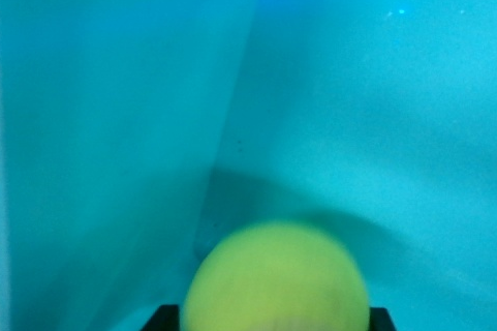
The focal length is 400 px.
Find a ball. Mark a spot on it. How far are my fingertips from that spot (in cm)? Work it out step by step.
Where the fingertips would meet: pixel (275, 323), depth ≈ 16.4 cm
Ball: pixel (275, 312), depth ≈ 13.4 cm
Ahead = object depth - fingertip depth = 13.4 - 16.4 = -3.0 cm
Right of the fingertips ≈ 0.2 cm
Down from the fingertips ≈ -1.4 cm
Distance = √(ahead² + right² + down²) = √((-3.0)² + 0.2² + (-1.4)²) = 3.3 cm
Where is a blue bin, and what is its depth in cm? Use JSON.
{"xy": [410, 90], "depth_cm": 15.0}
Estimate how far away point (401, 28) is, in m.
0.14
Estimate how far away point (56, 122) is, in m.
0.08
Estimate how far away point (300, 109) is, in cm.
16.2
